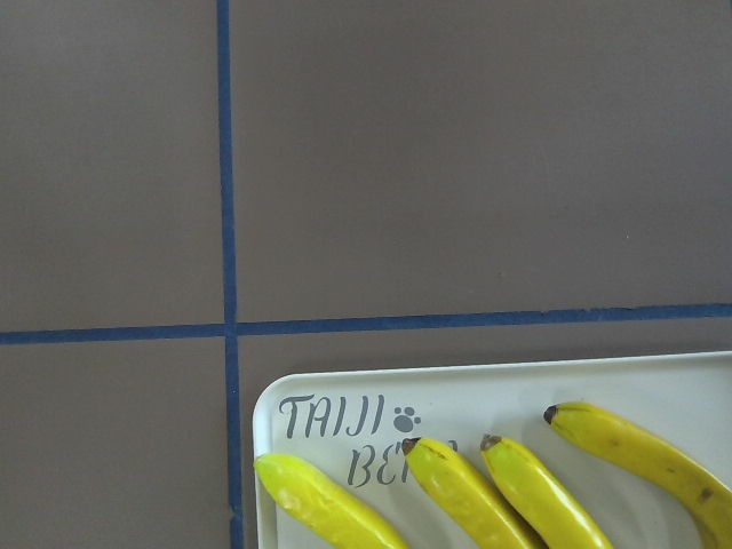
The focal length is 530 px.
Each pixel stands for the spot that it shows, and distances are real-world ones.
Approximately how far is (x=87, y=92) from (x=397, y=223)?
0.904 feet

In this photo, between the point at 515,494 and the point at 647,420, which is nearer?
the point at 515,494

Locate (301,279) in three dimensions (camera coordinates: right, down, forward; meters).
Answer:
(-0.050, 0.002, 0.409)

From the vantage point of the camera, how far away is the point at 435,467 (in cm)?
36.2

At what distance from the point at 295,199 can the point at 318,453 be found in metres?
0.194

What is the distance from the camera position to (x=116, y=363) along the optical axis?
0.411 m

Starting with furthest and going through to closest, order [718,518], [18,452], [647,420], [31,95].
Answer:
[31,95]
[18,452]
[647,420]
[718,518]

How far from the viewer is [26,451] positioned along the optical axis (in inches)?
16.09

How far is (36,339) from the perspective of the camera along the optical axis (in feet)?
1.367

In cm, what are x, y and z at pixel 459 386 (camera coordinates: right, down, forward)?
(6.9, 8.0, 39.4)

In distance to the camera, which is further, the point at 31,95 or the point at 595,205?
the point at 31,95

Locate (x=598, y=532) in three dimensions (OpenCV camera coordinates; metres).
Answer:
(0.153, 0.168, 0.349)

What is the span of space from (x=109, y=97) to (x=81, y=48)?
1.98 inches

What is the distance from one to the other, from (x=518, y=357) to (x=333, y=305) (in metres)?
0.143

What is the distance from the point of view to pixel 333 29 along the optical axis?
1.395ft

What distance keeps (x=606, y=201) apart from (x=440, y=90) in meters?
0.152

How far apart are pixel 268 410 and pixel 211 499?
0.080 meters

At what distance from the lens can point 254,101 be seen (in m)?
0.424

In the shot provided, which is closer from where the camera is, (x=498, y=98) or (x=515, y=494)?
(x=515, y=494)

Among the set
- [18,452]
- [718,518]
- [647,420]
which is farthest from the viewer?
[18,452]

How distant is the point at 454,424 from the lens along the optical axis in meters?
0.392

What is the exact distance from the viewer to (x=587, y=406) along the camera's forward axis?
371mm

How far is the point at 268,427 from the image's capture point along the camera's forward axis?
1.304ft
